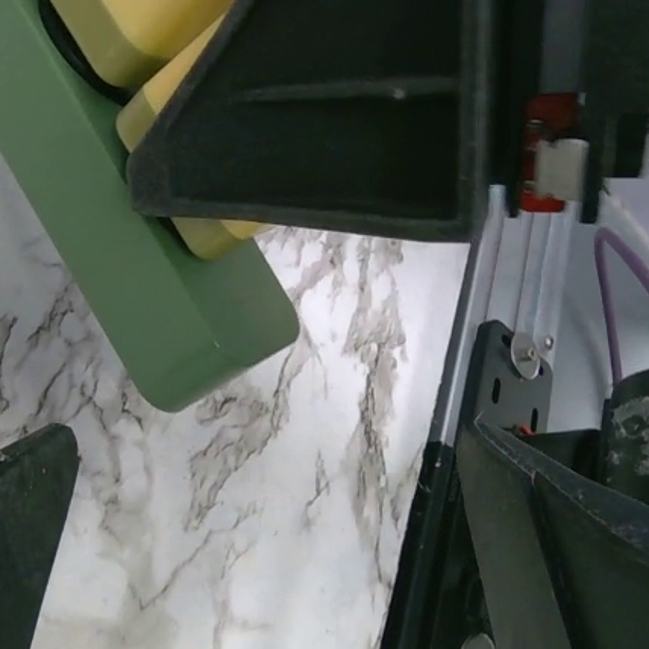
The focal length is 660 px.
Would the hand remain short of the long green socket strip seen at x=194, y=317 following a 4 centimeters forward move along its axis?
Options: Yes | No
No
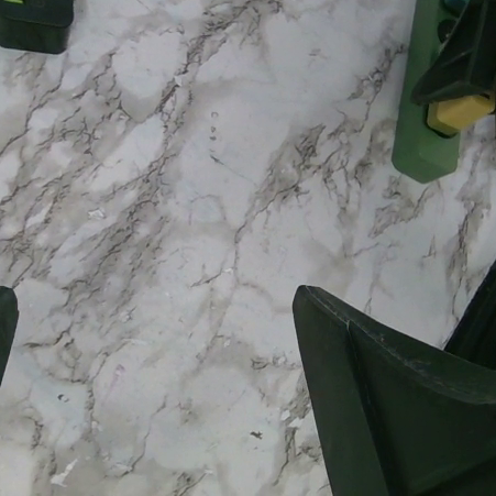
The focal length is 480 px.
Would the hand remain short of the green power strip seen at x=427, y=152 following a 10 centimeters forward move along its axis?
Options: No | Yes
Yes
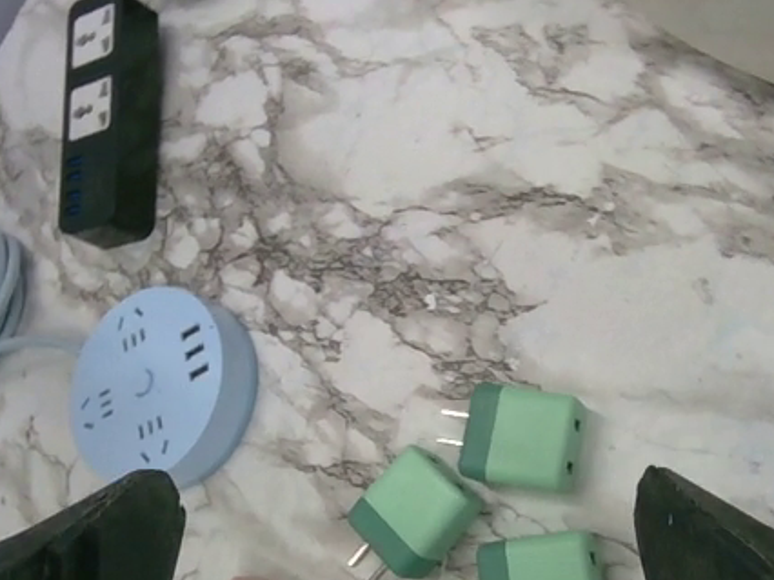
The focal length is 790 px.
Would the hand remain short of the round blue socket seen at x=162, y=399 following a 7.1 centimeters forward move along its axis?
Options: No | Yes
Yes
